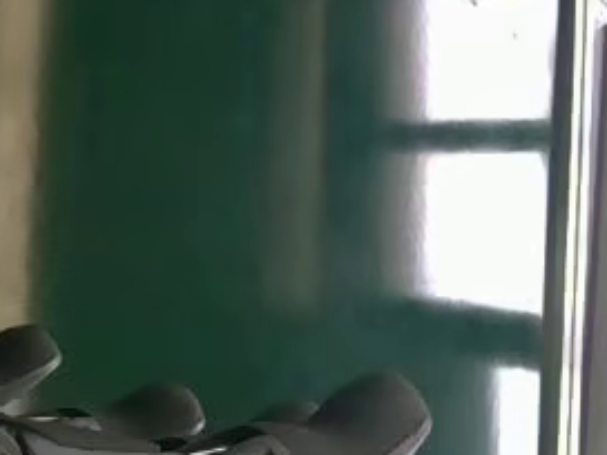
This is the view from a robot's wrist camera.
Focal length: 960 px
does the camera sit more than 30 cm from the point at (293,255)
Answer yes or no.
yes
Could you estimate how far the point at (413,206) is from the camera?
It's about 54.4 cm away.
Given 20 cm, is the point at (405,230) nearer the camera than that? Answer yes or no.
no
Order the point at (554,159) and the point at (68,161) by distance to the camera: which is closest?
The point at (68,161) is the nearer one.
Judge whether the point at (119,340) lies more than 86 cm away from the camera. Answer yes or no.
no
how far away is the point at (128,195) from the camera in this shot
It's 36.7 cm away.
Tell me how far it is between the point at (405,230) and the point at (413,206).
About 1.5 cm.
